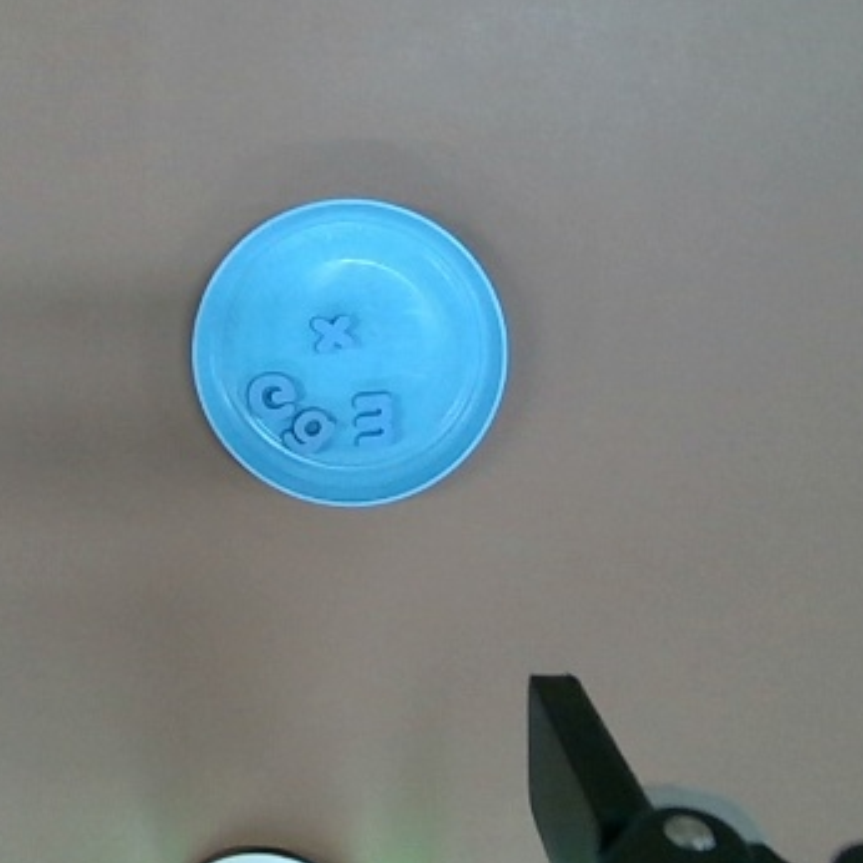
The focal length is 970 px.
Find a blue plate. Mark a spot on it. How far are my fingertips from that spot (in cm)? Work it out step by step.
Where the fingertips would meet: pixel (243, 694), depth ≈ 16.4 cm
Blue plate: pixel (347, 337), depth ≈ 62.1 cm
Ahead = object depth - fingertip depth = 62.1 - 16.4 = 45.7 cm
Right of the fingertips ≈ 3.7 cm
Down from the fingertips ≈ -6.3 cm
Distance = sqrt(ahead^2 + right^2 + down^2) = sqrt(45.7^2 + 3.7^2 + (-6.3)^2) = 46.3 cm
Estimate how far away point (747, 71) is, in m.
0.576
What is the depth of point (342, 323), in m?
0.619
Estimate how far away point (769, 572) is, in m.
0.641
